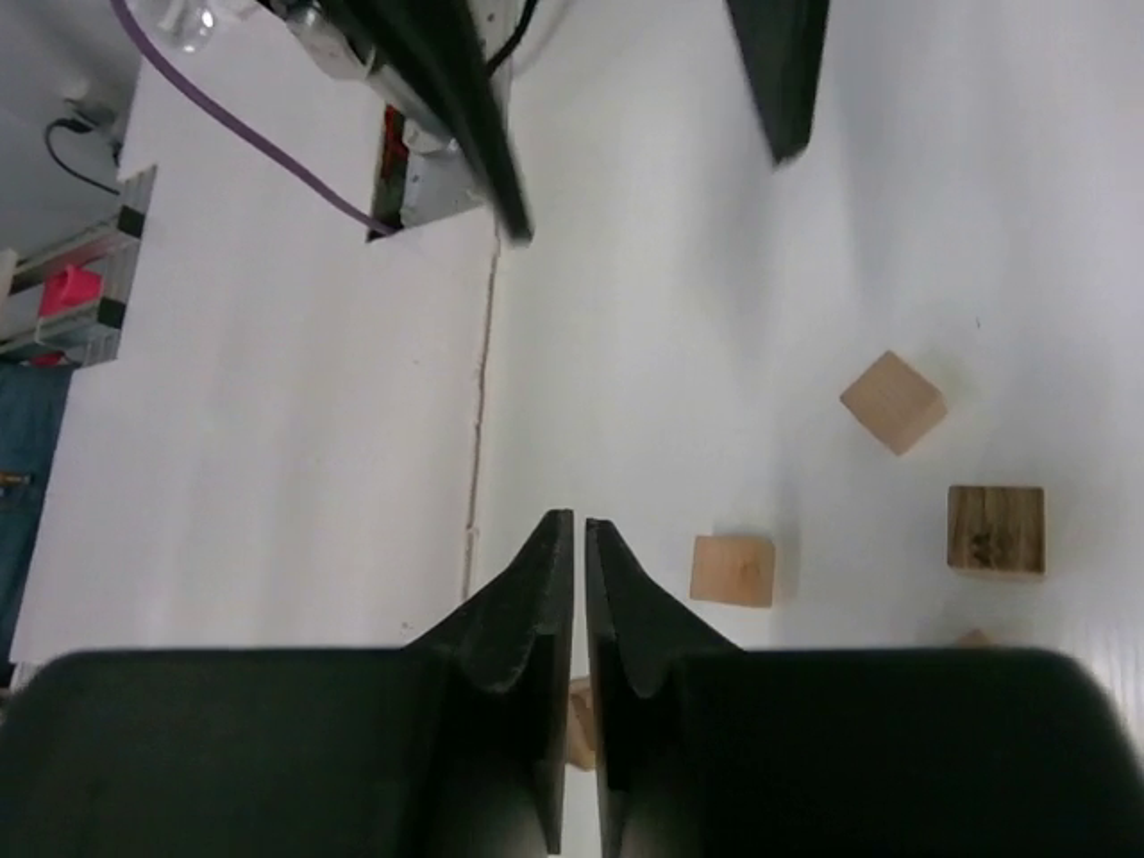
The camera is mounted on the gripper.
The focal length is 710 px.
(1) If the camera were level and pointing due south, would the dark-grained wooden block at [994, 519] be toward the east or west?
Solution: west
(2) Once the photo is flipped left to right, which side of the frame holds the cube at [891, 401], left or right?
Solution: left
